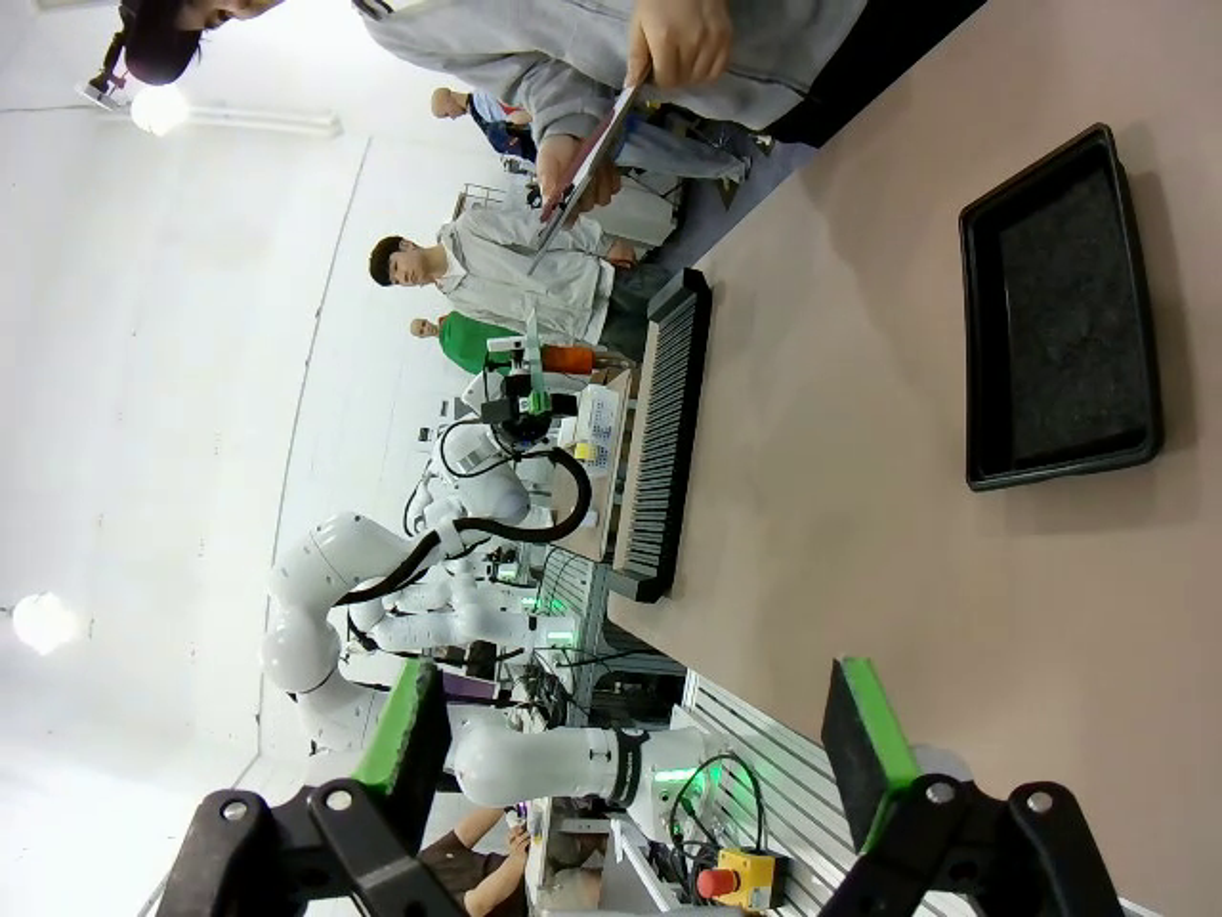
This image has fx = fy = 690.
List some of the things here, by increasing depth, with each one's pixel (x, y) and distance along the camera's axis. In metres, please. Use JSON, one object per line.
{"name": "black plastic tray", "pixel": [1062, 358], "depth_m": 0.322}
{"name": "yellow emergency stop box", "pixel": [760, 875], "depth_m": 0.728}

